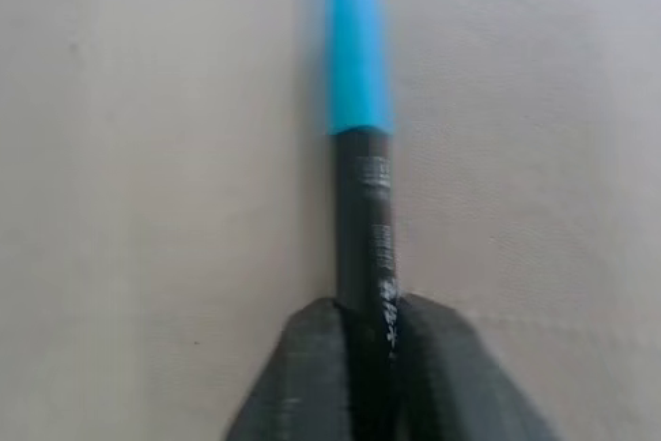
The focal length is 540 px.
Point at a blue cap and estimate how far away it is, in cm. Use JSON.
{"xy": [359, 82], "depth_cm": 10.3}
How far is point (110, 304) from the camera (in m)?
0.106
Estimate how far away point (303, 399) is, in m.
0.068
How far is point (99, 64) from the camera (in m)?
0.114
